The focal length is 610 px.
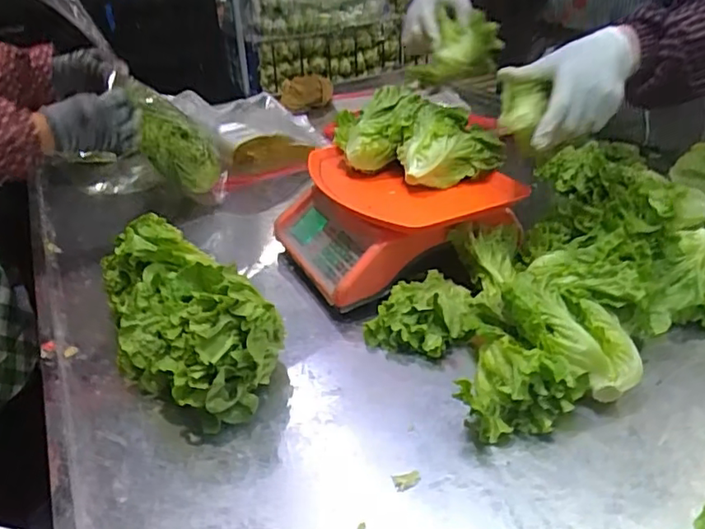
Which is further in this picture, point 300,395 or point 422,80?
point 422,80

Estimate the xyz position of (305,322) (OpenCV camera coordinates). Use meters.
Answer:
(-0.062, 0.077, 0.807)

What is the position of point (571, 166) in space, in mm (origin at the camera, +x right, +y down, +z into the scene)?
(385, -172, 1088)

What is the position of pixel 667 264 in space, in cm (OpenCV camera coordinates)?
(39.3, -0.1, 77.7)

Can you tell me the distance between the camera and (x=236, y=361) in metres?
0.61

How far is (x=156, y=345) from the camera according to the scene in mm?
672

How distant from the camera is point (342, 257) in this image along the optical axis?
83.5 centimetres

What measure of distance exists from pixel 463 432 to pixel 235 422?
0.24 metres

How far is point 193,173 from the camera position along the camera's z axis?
3.467 ft

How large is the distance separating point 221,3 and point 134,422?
2096mm

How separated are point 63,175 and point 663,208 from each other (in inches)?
47.63

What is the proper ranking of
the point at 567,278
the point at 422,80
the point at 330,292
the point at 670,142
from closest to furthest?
the point at 567,278
the point at 330,292
the point at 422,80
the point at 670,142

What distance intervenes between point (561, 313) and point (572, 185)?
1.633ft

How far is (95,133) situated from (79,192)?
0.45 meters

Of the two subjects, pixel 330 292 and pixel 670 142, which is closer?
pixel 330 292

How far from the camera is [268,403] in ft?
2.21

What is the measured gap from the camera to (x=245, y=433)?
0.64 meters

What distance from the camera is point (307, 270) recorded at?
0.85 meters

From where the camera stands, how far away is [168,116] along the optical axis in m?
1.04

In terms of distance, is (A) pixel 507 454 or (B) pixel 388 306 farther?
(B) pixel 388 306

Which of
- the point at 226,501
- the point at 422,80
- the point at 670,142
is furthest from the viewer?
the point at 670,142

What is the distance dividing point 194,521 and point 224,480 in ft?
0.16

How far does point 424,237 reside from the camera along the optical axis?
78.3cm
